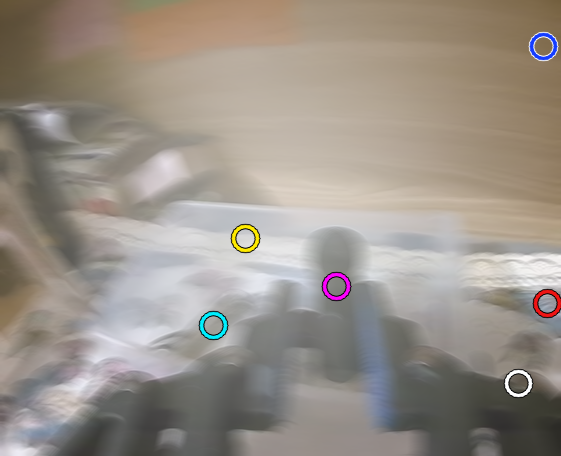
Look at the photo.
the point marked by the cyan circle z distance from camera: 0.273 m
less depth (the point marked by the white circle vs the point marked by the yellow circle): the point marked by the white circle
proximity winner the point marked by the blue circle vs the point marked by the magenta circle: the point marked by the magenta circle
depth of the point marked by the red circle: 0.228 m
